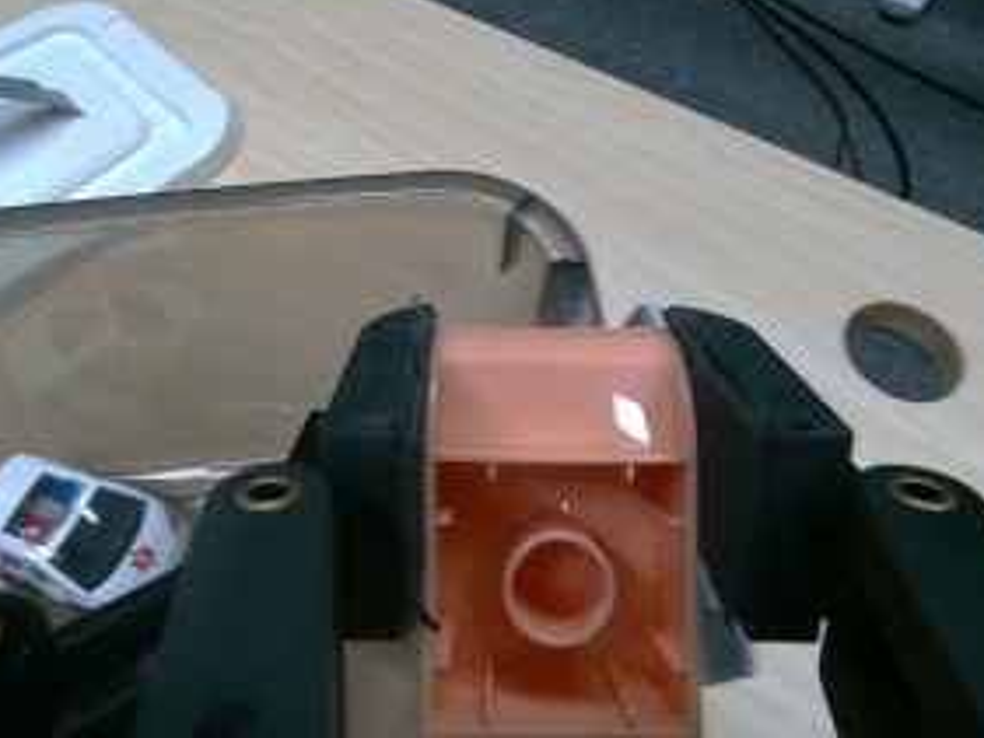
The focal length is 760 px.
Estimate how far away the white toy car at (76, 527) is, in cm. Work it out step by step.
Physical size ≈ 3.7 cm
Endpoints: (54, 595), (93, 478)
Size in the image = √((93 − 54)² + (595 − 478)²) = 123 px
Depth = focal length × physical size / size in the image = 760 × 3.7 / 123 = 22.9 cm
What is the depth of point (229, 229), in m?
0.200
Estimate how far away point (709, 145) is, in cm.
38.8
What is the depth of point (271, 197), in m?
0.198
